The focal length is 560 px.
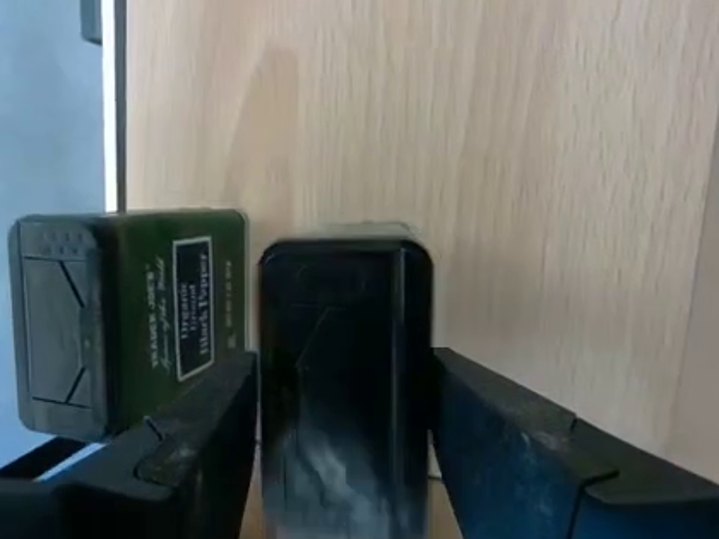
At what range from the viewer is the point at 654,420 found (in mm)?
180

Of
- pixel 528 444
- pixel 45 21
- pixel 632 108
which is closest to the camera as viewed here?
pixel 528 444

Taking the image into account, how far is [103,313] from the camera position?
0.13 metres

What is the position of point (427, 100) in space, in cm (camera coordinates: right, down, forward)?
(2.1, -5.4, 18.3)

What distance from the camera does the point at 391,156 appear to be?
187 mm

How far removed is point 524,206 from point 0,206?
1485 mm

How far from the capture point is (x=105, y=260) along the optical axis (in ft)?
0.41

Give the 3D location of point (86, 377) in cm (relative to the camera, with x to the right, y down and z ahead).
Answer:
(-6.7, 2.7, 13.0)

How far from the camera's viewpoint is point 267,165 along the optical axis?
198mm

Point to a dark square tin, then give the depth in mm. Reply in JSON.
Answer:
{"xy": [344, 367], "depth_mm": 96}

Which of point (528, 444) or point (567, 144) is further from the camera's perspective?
point (567, 144)

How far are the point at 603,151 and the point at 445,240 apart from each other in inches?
2.07

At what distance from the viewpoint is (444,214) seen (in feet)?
0.61

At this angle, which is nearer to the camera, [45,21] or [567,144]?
[567,144]

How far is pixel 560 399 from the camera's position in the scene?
0.18 metres

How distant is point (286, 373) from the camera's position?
0.319ft

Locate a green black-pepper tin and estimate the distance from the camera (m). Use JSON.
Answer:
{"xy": [129, 320], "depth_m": 0.132}

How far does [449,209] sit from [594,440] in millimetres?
122

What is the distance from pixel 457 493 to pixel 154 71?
183mm
